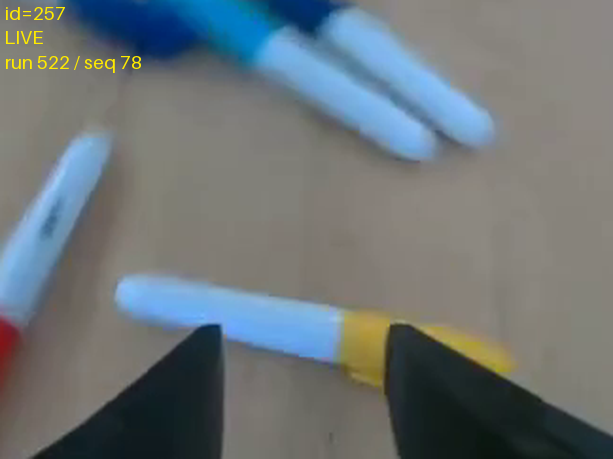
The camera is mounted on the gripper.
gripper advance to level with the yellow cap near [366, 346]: 2.3 cm
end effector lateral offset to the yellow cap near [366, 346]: 1.7 cm right
